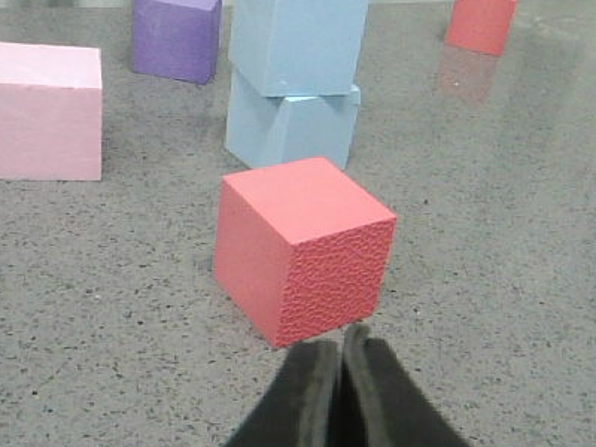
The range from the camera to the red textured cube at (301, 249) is three hundred twelve millimetres.
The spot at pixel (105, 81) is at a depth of five hundred sixty-one millimetres.
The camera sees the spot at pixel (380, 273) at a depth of three hundred fifty-four millimetres.
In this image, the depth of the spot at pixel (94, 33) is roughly six hundred thirty-nine millimetres.
